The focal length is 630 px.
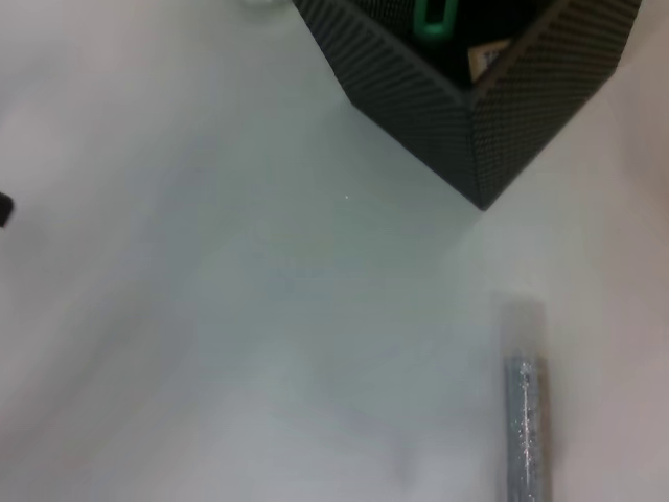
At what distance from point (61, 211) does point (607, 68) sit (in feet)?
0.728

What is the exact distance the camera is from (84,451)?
9.82 inches

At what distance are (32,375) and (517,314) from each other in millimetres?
194

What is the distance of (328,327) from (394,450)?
0.161 feet

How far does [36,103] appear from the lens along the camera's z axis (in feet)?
0.942

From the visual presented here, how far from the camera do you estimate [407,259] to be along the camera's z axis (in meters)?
0.234

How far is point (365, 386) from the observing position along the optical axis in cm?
22.9

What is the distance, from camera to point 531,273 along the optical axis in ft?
0.728

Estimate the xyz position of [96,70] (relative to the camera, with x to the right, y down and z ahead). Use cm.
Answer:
(-10.8, -8.0, 28.3)

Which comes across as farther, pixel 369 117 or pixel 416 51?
pixel 369 117

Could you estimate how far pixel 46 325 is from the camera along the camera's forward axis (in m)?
0.264

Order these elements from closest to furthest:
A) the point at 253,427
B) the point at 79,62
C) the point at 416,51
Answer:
the point at 416,51, the point at 253,427, the point at 79,62

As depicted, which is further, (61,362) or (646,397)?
(61,362)

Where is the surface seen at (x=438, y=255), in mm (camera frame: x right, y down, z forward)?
(35, 1, 231)

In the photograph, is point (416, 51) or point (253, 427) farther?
point (253, 427)

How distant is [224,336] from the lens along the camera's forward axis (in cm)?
24.5

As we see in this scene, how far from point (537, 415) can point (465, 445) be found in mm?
26

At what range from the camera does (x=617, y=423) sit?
0.206m

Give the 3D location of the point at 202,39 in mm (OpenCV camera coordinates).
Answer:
(-60, -91, 273)

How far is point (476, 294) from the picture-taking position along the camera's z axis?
225mm

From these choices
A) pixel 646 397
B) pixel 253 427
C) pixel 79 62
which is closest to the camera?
pixel 646 397

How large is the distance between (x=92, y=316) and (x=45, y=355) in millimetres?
25
